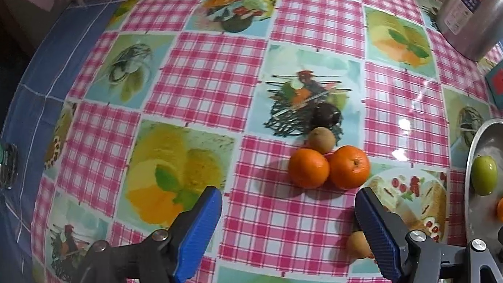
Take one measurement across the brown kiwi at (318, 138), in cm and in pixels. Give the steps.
Physical span ≈ 2.6 cm
Endpoints: (309, 134), (334, 145)
Span in pixels = √((334 − 309)² + (145 − 134)²) = 27 px
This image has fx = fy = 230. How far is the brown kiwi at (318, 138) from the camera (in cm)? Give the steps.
Distance from the camera = focal length × physical span ÷ span in pixels = 230 × 2.6 ÷ 27 = 22.1 cm
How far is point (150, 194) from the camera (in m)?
0.194
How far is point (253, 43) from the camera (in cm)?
26.7
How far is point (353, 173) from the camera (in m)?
0.186
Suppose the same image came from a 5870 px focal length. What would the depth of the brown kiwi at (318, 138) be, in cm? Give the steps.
Distance from the camera = focal length × physical span ÷ span in pixels = 5870 × 2.6 ÷ 27 = 565.3 cm
